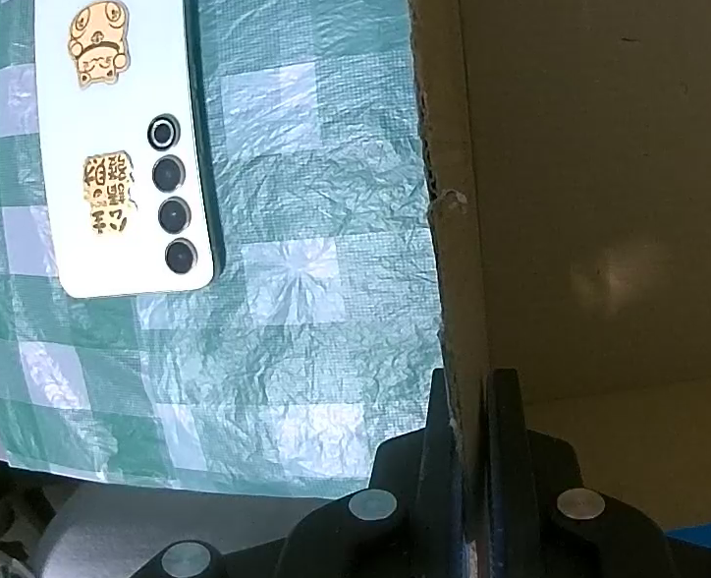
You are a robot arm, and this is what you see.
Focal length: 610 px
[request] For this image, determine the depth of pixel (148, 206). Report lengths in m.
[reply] 0.214 m
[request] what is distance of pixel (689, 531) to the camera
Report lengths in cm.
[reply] 10.8 cm
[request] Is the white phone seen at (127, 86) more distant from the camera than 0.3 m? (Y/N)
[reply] N
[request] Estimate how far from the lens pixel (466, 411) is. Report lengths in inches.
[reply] 4.0 in
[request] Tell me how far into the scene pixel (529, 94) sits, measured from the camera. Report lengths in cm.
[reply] 18.0 cm
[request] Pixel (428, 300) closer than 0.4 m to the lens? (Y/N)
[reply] Y
